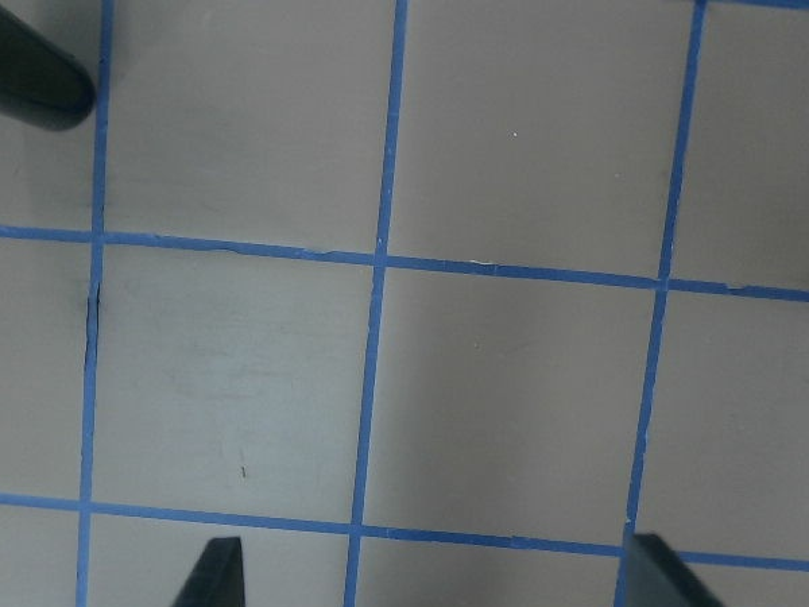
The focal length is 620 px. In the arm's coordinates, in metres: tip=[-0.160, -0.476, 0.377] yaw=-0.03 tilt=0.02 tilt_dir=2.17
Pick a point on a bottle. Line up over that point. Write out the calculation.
Bottle: at (15, 74)
Spot straight below the gripper: (401, 353)
Error right in the picture ≈ -0.258 m
Error up in the picture ≈ 0.202 m
Picture right, in the arm's axes = (cos(yaw), sin(yaw)) = (cos(-0.03), sin(-0.03)) = (1.000, -0.030)
Picture up, in the arm's axes = (-sin(yaw), cos(yaw)) = (0.030, 1.000)
Move = error right × picture right + error up × picture up = -0.258 × (1.000, -0.030) + 0.202 × (0.030, 1.000) = (-0.252, 0.210) m
Target = tip + move = (-0.160, -0.476) + (-0.252, 0.210) = (-0.412, -0.266) m
Distance to move = √((-0.252)² + 0.210²) = 0.328 m
Lined up before the move (within 0.02 m)? 0.328 ≥ 0.02, so no
